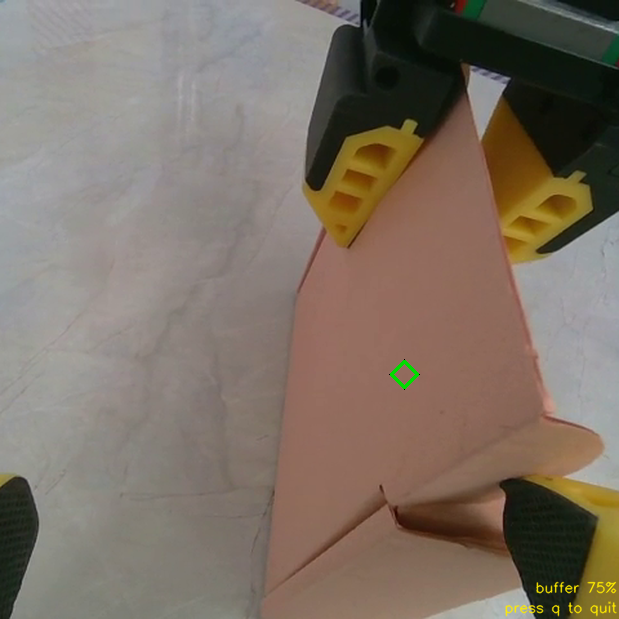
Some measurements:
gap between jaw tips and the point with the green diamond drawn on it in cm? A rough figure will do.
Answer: 4
